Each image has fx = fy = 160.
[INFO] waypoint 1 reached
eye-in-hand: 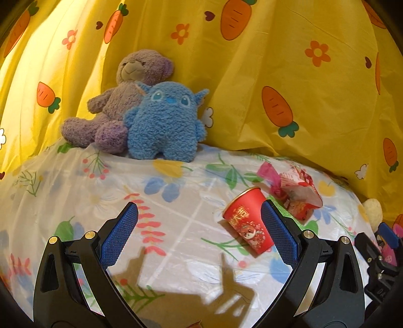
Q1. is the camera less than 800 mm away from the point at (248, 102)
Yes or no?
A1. yes

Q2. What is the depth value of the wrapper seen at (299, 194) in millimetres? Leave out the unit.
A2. 234

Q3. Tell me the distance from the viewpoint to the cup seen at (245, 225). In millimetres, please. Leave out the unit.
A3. 183

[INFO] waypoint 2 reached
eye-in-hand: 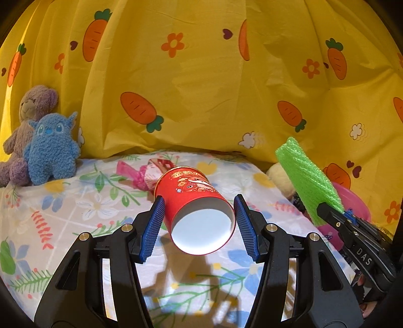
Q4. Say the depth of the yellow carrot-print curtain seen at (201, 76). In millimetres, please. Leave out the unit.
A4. 364

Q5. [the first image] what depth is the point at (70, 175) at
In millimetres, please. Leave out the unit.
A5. 219

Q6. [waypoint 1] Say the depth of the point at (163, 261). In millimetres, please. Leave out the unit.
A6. 159

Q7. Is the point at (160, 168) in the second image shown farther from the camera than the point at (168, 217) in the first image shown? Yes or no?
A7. yes

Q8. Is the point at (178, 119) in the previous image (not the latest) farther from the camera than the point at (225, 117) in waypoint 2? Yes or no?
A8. no

